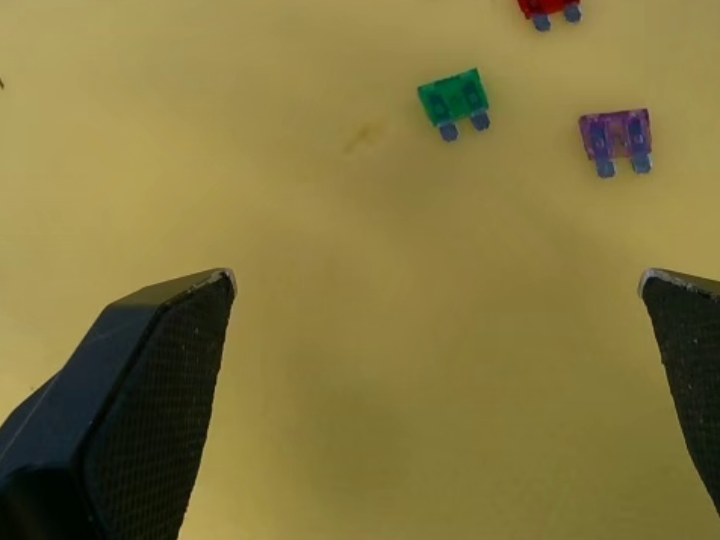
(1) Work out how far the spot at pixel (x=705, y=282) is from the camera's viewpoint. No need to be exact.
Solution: 9 cm
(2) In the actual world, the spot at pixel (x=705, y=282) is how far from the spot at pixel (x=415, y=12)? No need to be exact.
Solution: 14 cm
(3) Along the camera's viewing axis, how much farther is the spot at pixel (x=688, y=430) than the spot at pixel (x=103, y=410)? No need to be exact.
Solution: 3 cm
